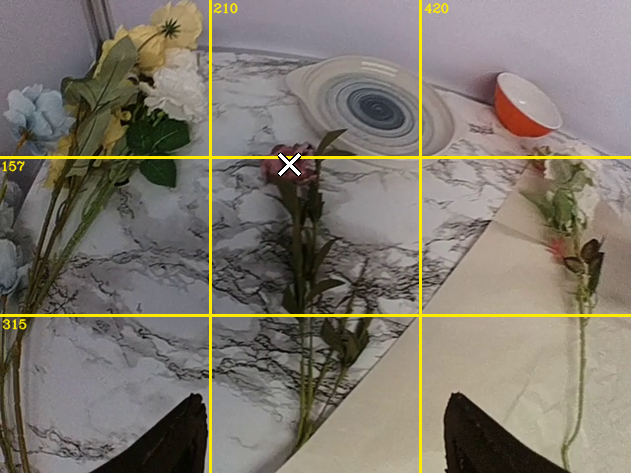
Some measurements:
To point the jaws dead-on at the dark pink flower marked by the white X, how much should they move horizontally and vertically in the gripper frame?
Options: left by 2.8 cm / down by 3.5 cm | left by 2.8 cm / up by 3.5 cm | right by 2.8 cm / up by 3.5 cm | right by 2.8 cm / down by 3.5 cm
left by 2.8 cm / up by 3.5 cm
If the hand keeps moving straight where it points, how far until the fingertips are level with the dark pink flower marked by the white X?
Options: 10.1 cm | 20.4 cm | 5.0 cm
20.4 cm
